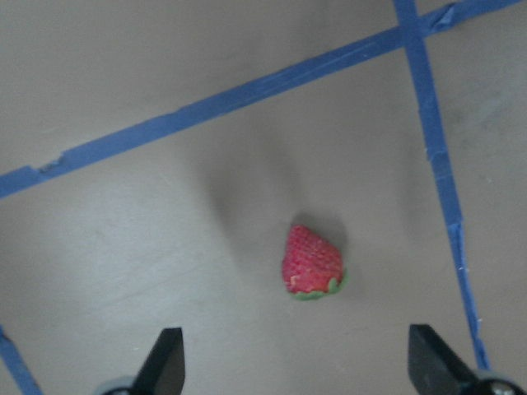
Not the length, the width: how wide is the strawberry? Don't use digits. three centimetres
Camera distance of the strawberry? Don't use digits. seventeen centimetres
